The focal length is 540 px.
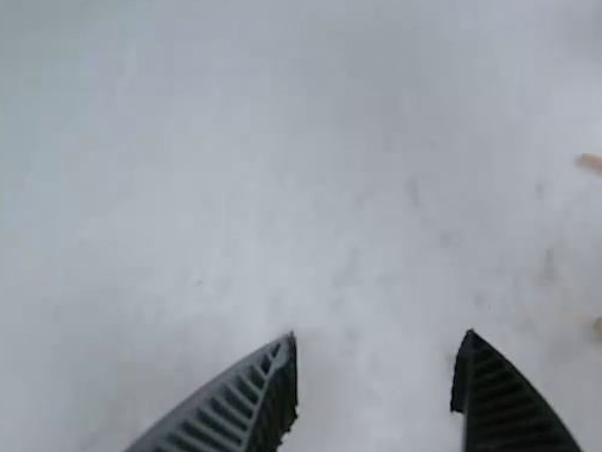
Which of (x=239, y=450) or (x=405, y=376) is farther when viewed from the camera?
(x=405, y=376)

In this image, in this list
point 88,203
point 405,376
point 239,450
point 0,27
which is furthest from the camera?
point 0,27

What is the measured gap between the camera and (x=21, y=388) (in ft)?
0.651

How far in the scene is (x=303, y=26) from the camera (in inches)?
10.48

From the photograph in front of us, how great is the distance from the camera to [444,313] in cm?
18.5

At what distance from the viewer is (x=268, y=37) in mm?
266

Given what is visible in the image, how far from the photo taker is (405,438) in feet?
0.549

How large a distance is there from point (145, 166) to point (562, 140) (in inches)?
6.82

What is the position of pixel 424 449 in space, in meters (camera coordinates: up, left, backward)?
(-0.069, -0.038, -0.165)

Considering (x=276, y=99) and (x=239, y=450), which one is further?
(x=276, y=99)

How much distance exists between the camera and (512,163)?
0.209m

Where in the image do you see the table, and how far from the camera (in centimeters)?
[244,141], 23.6 centimeters

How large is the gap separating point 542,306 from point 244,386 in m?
0.117

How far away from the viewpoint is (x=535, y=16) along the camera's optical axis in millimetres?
245

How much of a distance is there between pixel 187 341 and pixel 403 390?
0.258ft

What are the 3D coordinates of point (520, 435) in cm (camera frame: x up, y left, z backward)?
(-3.8, -3.9, -9.5)

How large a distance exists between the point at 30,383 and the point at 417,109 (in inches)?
7.31

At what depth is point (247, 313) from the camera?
19.6cm
